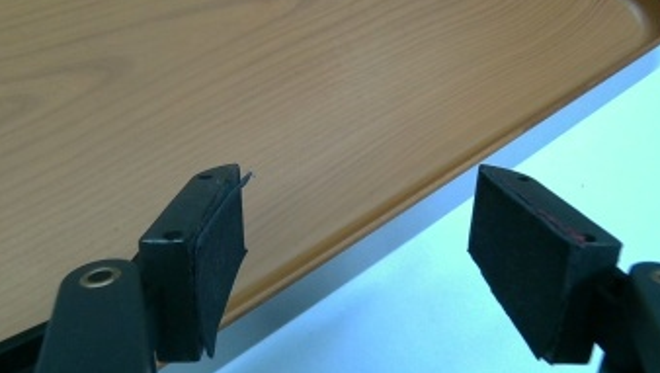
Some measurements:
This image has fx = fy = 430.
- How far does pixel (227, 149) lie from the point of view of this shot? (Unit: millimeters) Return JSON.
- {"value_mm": 170}
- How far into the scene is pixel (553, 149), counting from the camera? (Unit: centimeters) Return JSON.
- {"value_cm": 19.4}
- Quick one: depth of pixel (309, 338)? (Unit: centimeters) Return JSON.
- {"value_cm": 14.3}
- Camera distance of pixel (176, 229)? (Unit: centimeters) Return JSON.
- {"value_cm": 7.2}
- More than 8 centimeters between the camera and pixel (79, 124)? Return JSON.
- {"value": true}
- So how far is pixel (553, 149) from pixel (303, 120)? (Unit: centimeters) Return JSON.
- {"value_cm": 11.4}
